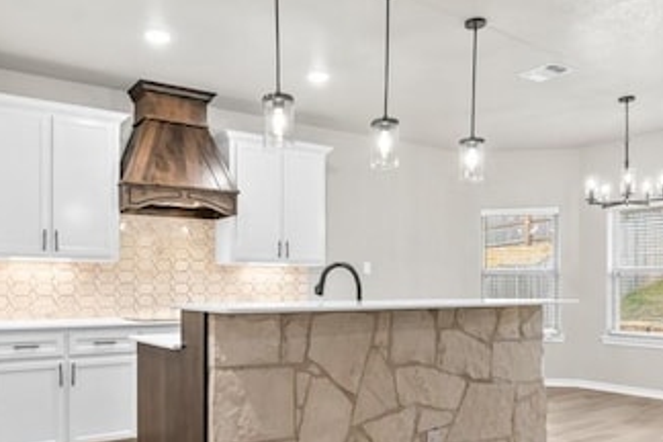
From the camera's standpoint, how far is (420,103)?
5760 millimetres

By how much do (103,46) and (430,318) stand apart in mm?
2839

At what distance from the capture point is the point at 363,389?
3.06m

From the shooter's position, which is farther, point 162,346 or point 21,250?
point 21,250

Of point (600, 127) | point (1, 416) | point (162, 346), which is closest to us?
point (162, 346)

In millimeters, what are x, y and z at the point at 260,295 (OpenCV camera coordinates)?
(-677, 724, 5954)

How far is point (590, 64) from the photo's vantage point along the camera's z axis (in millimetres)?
4774

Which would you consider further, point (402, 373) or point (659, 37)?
point (659, 37)

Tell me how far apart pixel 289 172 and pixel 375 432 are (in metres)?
3.20

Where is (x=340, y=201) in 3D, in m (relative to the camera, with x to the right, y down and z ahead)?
(0.09, -0.18, 6.63)

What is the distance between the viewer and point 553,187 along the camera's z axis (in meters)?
7.55

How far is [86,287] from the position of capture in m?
4.96

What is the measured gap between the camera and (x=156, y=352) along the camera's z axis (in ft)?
10.3

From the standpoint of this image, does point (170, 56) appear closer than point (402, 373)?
No

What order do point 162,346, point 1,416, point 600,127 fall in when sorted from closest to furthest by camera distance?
point 162,346 → point 1,416 → point 600,127

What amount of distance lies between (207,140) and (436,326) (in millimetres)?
2758

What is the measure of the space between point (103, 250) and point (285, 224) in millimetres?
1672

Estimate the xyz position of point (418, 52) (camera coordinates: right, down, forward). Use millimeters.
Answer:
(594, -1143, 4515)

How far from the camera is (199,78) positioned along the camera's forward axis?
503 centimetres

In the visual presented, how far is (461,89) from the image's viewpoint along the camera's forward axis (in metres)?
5.35

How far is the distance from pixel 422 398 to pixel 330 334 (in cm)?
70

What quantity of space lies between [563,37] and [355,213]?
298 cm

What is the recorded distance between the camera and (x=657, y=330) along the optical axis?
6744 millimetres
